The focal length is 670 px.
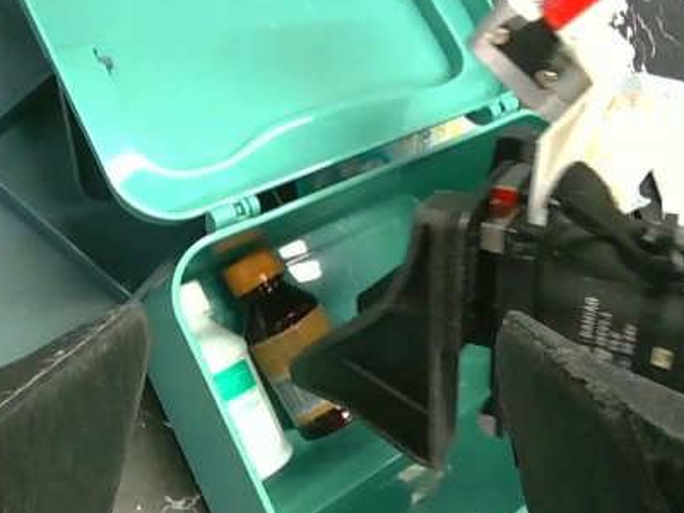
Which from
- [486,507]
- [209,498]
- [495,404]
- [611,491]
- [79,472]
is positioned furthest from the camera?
[209,498]

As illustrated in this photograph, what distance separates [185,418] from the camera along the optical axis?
11.75 inches

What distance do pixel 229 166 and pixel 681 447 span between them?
222mm

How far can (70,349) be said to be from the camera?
112 mm

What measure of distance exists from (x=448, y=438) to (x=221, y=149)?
14.6cm

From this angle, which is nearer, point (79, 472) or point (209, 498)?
point (79, 472)

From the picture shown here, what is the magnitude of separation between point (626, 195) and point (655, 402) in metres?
0.436

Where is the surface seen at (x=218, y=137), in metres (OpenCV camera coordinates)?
(-0.052, -0.050, 0.278)

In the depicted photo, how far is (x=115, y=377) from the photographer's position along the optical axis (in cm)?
12.9

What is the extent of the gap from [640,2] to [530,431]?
0.577 m

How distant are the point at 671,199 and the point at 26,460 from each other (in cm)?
54.7

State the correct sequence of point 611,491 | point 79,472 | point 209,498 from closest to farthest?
point 611,491 < point 79,472 < point 209,498

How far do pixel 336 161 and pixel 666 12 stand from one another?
473 mm

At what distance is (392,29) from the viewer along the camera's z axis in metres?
0.337

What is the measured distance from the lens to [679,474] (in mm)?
73

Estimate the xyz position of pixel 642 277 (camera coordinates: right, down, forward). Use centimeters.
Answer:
(9.6, 0.7, 21.7)

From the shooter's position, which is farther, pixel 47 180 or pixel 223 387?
pixel 47 180

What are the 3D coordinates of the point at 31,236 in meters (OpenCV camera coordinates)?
(-0.154, -0.010, 0.327)

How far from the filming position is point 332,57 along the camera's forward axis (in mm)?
317

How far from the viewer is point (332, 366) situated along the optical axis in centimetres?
27.4

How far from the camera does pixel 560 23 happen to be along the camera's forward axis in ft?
0.631

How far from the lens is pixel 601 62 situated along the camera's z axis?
0.671 ft

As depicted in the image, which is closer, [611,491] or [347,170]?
[611,491]
